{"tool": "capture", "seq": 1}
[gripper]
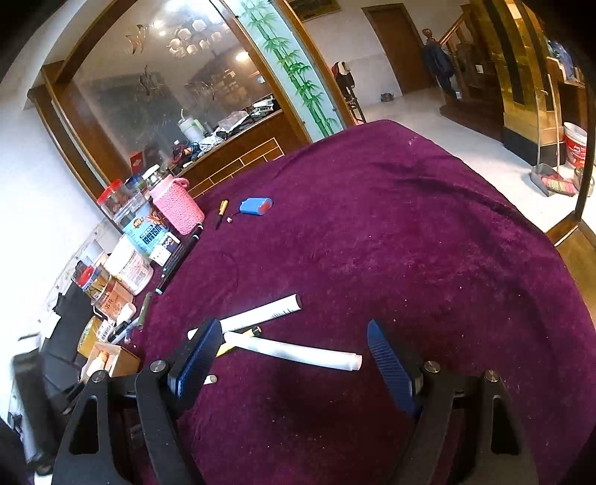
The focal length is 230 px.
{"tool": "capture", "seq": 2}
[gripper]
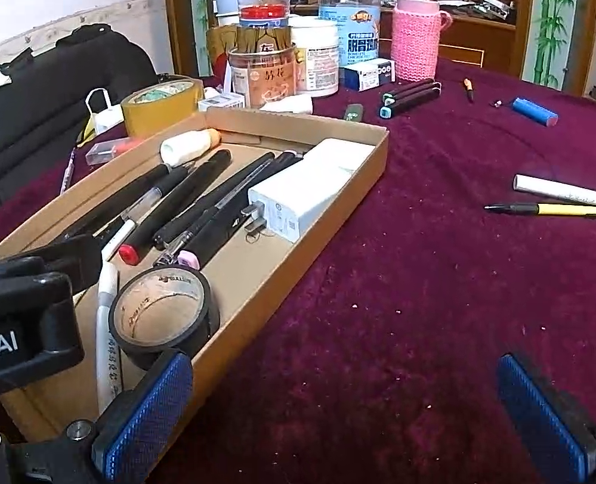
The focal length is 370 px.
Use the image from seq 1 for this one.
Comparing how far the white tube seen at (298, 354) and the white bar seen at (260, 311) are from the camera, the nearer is the white tube.
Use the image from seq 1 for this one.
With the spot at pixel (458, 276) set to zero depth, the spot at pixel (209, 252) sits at 24 cm.
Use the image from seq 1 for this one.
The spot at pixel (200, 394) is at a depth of 19 cm.
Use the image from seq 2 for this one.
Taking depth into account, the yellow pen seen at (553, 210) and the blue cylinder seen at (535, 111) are 27 cm apart.
